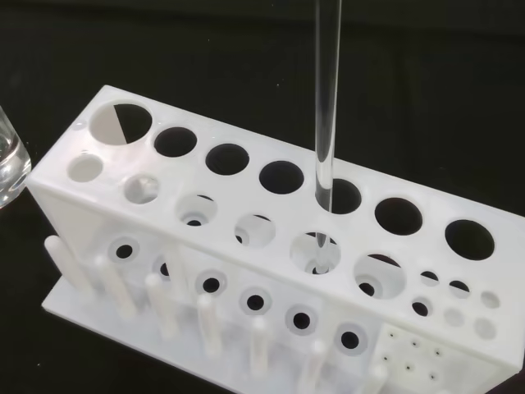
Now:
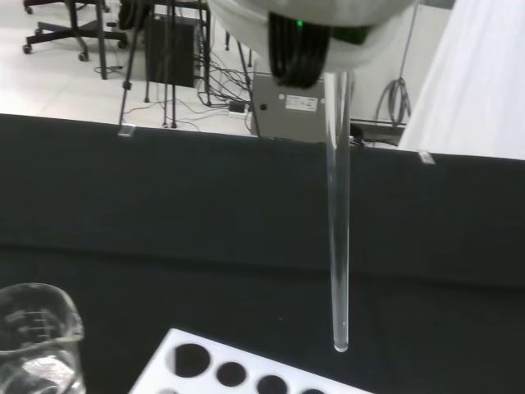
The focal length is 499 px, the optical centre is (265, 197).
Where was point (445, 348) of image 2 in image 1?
[487, 122]
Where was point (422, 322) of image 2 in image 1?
[463, 91]
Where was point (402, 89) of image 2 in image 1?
out of view
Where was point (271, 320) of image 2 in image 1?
[267, 88]
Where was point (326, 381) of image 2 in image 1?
[304, 152]
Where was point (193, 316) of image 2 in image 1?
[170, 82]
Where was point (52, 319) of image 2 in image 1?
out of view
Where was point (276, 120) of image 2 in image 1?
out of view
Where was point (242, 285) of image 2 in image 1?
[235, 45]
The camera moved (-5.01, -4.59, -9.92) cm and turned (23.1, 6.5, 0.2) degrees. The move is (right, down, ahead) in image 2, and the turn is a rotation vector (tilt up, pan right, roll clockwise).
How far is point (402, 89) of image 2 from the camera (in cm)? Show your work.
Match in image 1: out of view, so can't triangulate
Depth ~ 257.2 cm
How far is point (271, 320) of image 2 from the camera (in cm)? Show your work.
Match in image 1: (267, 88)
Lens distortion: small
With the camera's turn undone = (267, 88) rotated by (-23.1, -6.5, -0.2) degrees = (210, 292)
Parallax in x = 210 - 271 = -61 px
Pixels from centre = 210 - 265 = -55 px
Depth = (focal length * move right - pixels from centre * move ahead) / parallax = (499 * (-5.01) - (-55) * (-9.92)) / (-61) = (-2499.99 - 545.6) / (-61) = -3045.59 / (-61) = 49.9 cm
